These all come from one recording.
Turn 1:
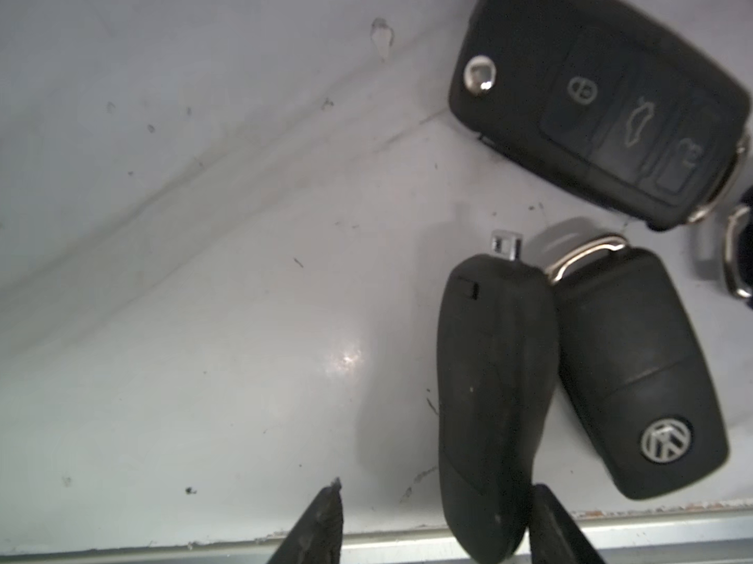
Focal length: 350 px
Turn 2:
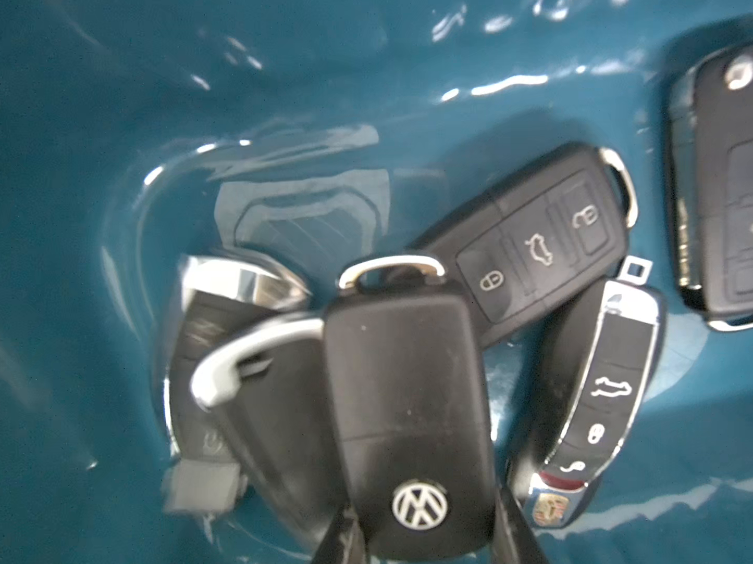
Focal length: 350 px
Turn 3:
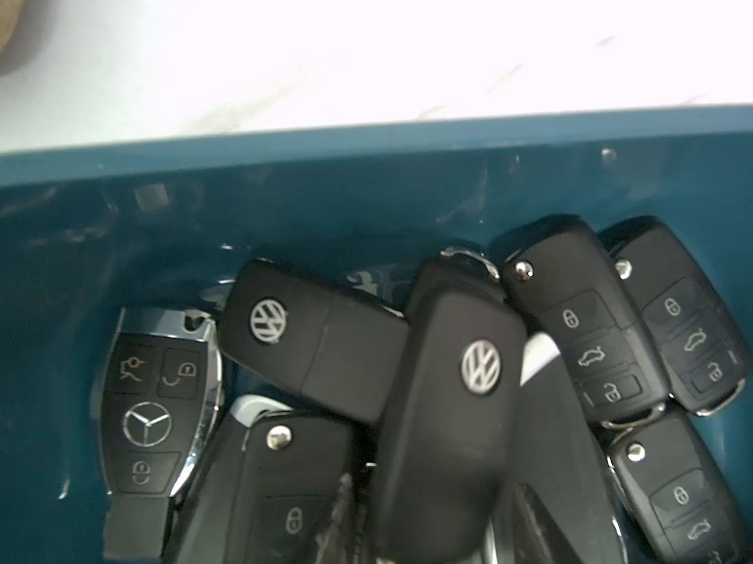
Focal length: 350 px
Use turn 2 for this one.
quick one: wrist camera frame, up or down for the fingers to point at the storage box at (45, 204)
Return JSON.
{"result": "up"}
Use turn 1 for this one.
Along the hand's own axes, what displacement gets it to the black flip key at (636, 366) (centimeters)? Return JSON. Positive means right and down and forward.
{"right_cm": 5.3, "down_cm": -3.6, "forward_cm": 0.7}
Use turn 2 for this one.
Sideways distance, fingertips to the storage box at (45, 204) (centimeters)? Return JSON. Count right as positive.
{"right_cm": -7.8}
